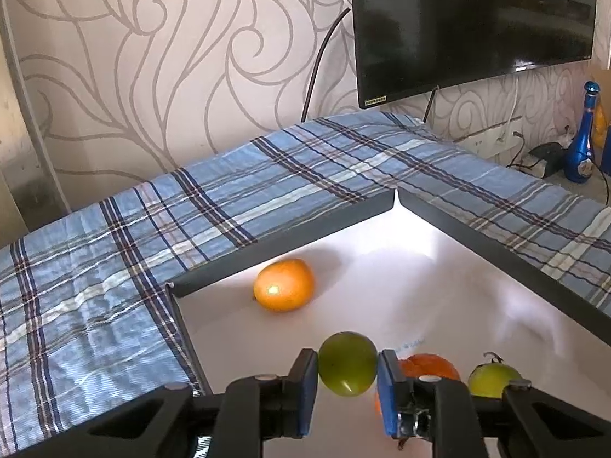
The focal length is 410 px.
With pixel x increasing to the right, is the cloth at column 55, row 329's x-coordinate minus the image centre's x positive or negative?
negative
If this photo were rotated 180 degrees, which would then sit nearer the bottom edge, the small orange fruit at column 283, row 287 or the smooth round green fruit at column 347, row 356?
the small orange fruit
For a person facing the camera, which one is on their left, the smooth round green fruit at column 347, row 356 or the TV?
the TV
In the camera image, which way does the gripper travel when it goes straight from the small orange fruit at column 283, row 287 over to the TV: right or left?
right
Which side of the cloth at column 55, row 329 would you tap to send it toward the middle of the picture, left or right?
left
